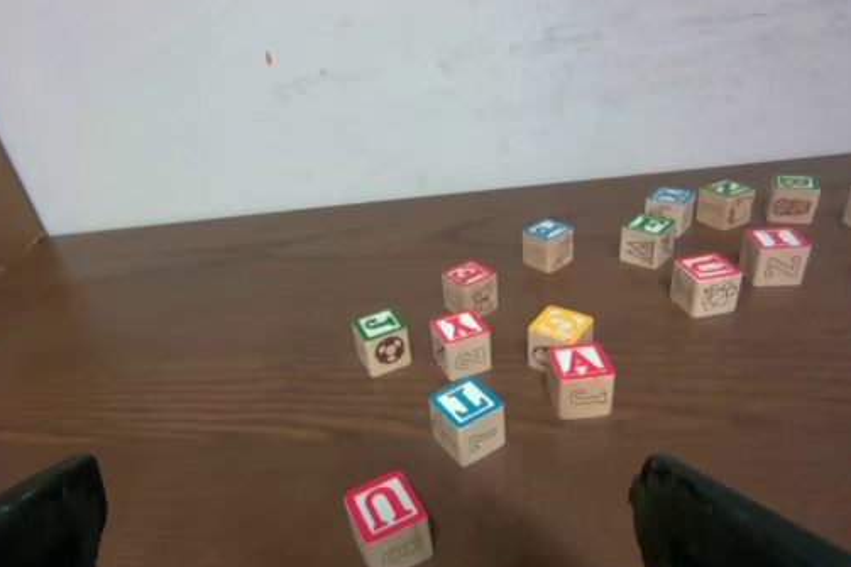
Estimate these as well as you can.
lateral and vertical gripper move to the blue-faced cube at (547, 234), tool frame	right: 14.5 centimetres, down: 7.9 centimetres
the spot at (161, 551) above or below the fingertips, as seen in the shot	below
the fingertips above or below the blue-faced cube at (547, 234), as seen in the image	below
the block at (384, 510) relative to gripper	right: 1.0 centimetres, down: 12.5 centimetres, forward: 10.8 centimetres
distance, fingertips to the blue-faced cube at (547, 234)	37.8 centimetres
